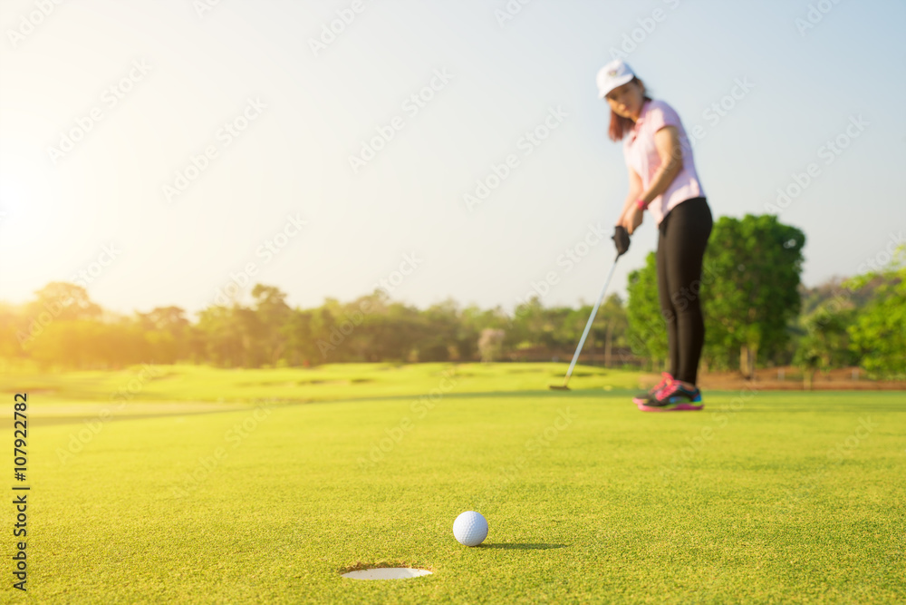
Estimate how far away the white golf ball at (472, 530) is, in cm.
216.6
